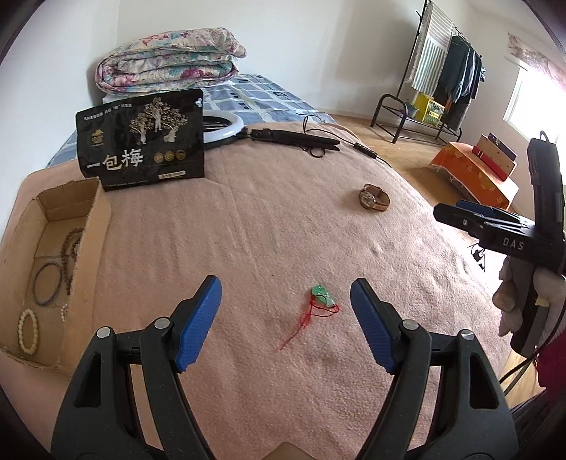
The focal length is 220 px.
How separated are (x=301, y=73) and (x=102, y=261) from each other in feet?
5.855

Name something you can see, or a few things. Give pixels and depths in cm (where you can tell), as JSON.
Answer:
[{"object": "pink blanket", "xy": [265, 230], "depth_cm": 29.5}, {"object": "window", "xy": [531, 95]}]

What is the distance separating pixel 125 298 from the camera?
18.8cm

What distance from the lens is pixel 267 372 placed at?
0.172m

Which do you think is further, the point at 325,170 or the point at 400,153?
the point at 400,153

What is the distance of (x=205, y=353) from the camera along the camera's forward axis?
173mm

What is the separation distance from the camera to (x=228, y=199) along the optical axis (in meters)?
0.325

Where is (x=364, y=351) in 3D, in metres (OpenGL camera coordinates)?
(0.088, -0.140, -0.197)

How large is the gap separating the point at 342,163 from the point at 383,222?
0.186 meters

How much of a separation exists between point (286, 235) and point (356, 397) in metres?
0.221

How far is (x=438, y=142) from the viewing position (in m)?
2.230

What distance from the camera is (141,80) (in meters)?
0.678

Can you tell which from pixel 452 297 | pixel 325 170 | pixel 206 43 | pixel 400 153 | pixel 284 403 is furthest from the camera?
pixel 400 153

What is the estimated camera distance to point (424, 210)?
0.405 meters

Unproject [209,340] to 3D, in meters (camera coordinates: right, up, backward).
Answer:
(-0.072, -0.115, -0.183)

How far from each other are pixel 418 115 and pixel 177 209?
224.8cm

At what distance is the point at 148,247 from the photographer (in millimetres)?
241

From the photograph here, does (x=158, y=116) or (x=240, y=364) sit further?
(x=158, y=116)
